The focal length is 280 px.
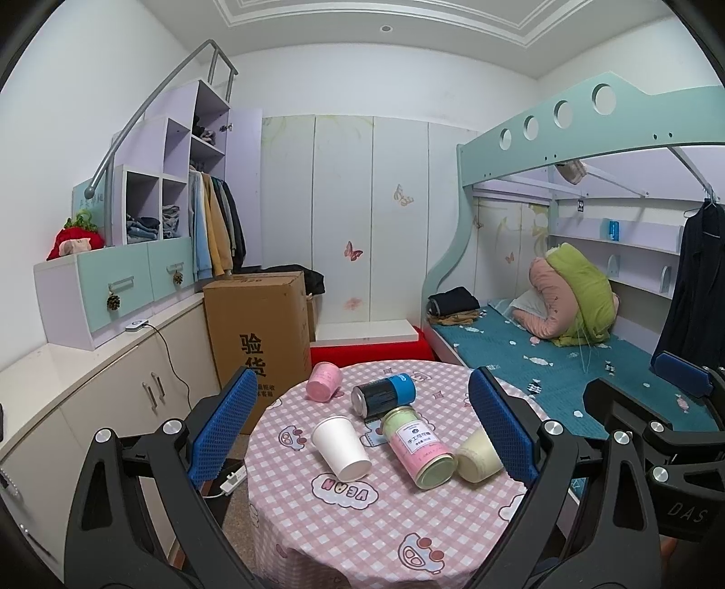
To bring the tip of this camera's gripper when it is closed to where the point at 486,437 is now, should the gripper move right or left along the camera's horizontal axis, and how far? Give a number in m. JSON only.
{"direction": "right", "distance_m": 0.174}

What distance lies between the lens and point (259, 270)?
1776 mm

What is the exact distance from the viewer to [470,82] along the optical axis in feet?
5.45

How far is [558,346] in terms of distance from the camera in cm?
129.7

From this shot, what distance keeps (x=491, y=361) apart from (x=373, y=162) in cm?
143.7

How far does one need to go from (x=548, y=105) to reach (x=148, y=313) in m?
1.83

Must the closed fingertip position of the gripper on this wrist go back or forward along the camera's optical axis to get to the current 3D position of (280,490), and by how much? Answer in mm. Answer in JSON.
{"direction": "forward", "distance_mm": 181}

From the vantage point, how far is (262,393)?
4.080 ft

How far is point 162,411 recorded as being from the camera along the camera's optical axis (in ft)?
2.35

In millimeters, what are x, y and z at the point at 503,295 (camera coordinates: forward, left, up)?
(2034, -1118, -29)

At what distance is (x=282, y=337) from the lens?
119.3cm

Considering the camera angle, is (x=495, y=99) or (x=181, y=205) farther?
(x=495, y=99)

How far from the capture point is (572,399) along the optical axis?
825mm

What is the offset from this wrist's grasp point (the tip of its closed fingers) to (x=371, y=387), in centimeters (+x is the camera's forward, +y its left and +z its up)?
(36.2, -1.6, -14.2)

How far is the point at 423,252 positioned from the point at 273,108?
59.11 inches

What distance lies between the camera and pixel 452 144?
69.41 inches

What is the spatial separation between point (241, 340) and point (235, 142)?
4.268 feet

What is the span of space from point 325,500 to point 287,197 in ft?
5.80

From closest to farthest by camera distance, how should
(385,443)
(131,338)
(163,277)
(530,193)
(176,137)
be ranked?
(385,443), (131,338), (163,277), (176,137), (530,193)

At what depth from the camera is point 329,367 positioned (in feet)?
1.91

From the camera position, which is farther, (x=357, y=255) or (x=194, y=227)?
(x=357, y=255)

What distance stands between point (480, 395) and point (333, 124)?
1.98 meters

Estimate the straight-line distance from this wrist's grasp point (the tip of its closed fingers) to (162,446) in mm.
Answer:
96

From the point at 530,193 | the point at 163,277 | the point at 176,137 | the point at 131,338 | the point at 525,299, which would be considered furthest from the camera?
the point at 530,193

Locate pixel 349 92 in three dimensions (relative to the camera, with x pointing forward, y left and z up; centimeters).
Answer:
(162.1, 10.2, 142.1)

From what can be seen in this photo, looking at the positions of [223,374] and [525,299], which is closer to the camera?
[223,374]

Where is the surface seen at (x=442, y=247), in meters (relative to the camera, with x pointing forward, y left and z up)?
(1.920, -0.568, 0.314)
